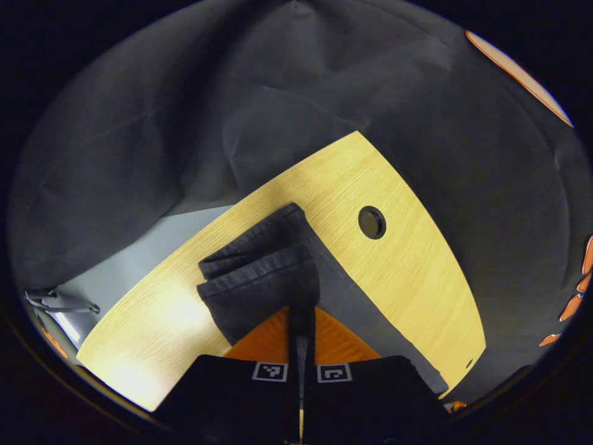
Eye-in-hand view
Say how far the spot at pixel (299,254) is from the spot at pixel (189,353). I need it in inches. 7.7in
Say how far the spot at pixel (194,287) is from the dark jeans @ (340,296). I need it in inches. 7.1in
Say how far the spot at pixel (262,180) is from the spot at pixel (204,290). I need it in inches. 21.8in
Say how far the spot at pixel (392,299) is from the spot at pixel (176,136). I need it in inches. 23.5in
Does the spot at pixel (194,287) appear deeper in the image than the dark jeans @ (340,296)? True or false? False
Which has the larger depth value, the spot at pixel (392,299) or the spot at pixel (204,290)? The spot at pixel (392,299)
